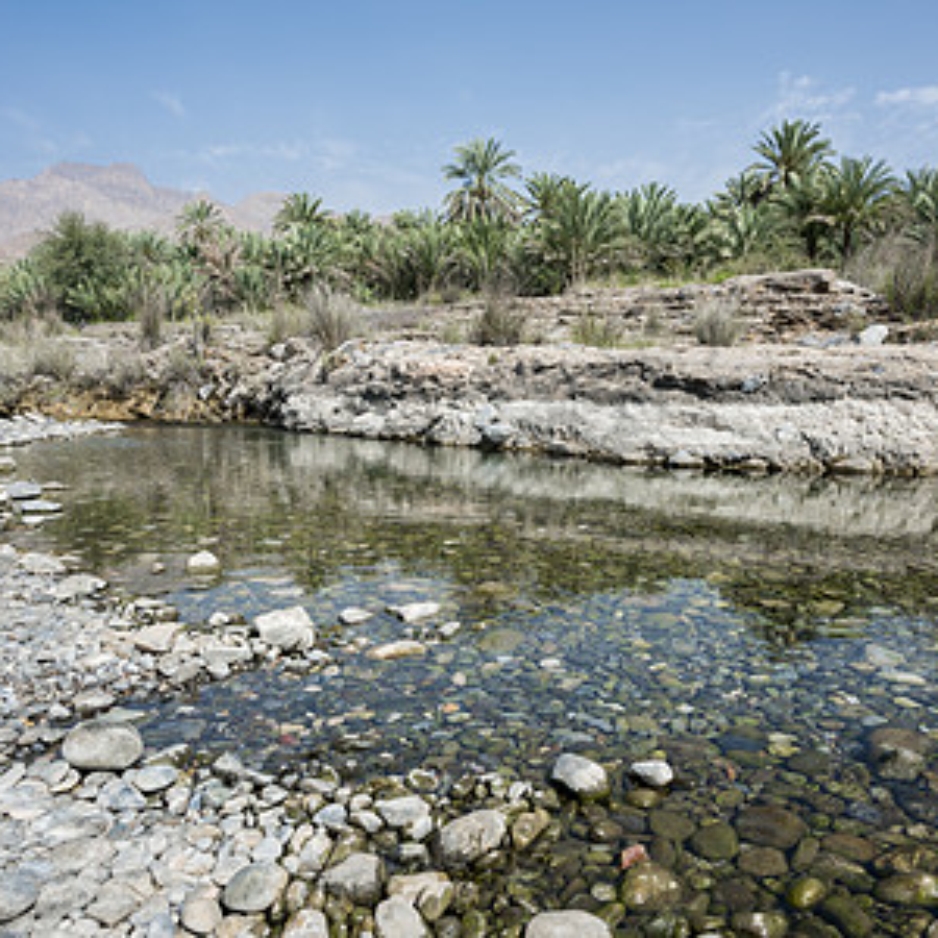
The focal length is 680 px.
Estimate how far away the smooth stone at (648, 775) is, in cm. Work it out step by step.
Edge pixels: (628, 773), (674, 773)
Real size: about 12.4 cm
Size in the image = 674 - 628 = 46 px
Distance = focal length * real size / size in the image = 680 * 12.4 / 46 = 183.3 cm
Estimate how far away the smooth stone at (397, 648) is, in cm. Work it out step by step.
Edge pixels: (367, 655), (425, 644)
Real size: about 22.7 cm
Size in the image = sqrt((425 - 367)^2 + (655 - 644)^2) = 59 px
Distance = focal length * real size / size in the image = 680 * 22.7 / 59 = 261.6 cm
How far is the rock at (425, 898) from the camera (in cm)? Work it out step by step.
Edge pixels: (387, 890), (453, 890)
Real size: about 14.1 cm
Size in the image = 453 - 387 = 66 px
Distance = focal length * real size / size in the image = 680 * 14.1 / 66 = 145.3 cm
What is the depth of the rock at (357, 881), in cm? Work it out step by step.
Edge pixels: (322, 878), (385, 878)
Real size: about 13.5 cm
Size in the image = 385 - 322 = 63 px
Distance = focal length * real size / size in the image = 680 * 13.5 / 63 = 145.7 cm
